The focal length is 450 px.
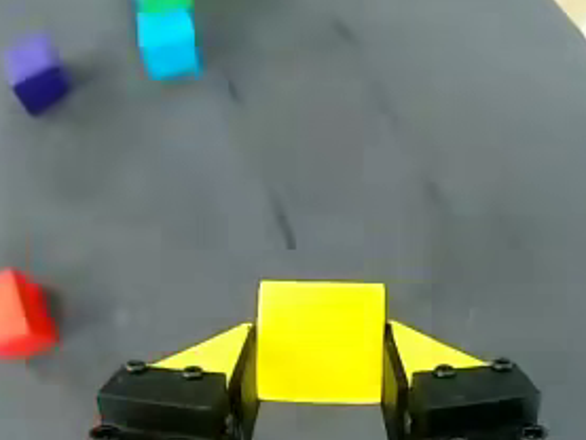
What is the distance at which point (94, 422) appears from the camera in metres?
0.181

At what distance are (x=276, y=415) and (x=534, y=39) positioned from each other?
1.025 feet

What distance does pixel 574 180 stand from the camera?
0.796ft

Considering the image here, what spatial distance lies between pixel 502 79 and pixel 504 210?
100mm

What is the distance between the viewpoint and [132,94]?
24.5cm

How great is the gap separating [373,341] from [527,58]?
273 millimetres

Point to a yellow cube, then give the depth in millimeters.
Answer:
(318, 326), 106 millimeters

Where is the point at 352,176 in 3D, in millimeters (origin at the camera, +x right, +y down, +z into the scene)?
(31, -23, 235)

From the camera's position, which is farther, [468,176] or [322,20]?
[322,20]

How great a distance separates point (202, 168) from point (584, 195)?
232 mm

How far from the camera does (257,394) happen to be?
101 mm

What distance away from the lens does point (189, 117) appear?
242 millimetres

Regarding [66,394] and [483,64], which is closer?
[66,394]

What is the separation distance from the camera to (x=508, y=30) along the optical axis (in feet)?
0.944

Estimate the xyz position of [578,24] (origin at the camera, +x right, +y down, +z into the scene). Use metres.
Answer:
(1.123, -0.753, 1.378)

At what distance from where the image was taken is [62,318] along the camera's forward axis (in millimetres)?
198

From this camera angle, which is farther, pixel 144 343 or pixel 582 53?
pixel 582 53

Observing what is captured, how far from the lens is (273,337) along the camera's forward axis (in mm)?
106
